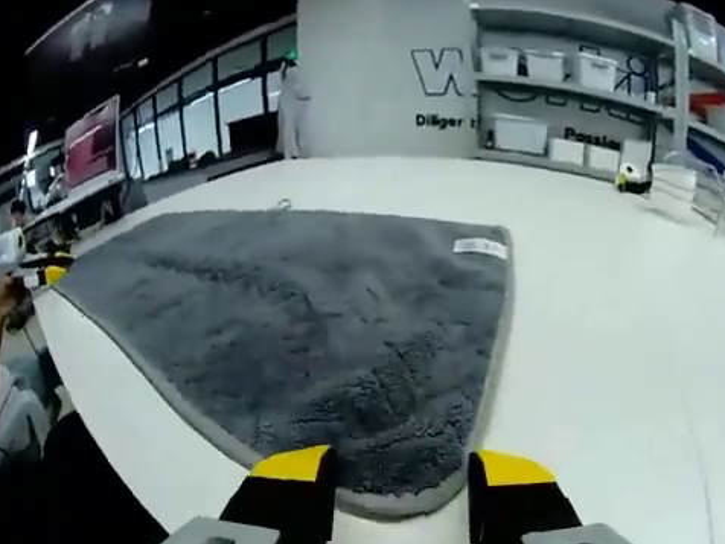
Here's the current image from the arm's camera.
- I'd like to know the distance between the towel at <285, 322> and the white label at <479, 247>. Use m.
- Approximately 0.19 m.
- I'd like to know the distance between point <349, 78> and point <218, 54>. Use m.
- Approximately 2.71 m.
- I'd like to know the distance between point <623, 409> and point <340, 37>. Use m.
- Approximately 3.31 m.
- I'd like to know the distance between point <344, 409> and point <305, 101>. Use m.
- Approximately 3.20 m.
- What's the range from the camera to the towel at <285, 322>? Use m.
- Approximately 0.21 m.
- Is it the white label at <479, 247> or point <218, 54> that's closer to the camera?
- The white label at <479, 247>.
- Find the depth of point <344, 409>. Use m.
- Approximately 0.14 m.
- In terms of distance to the camera, which is greater: point <366, 104> or point <623, 409>?
- Point <366, 104>.
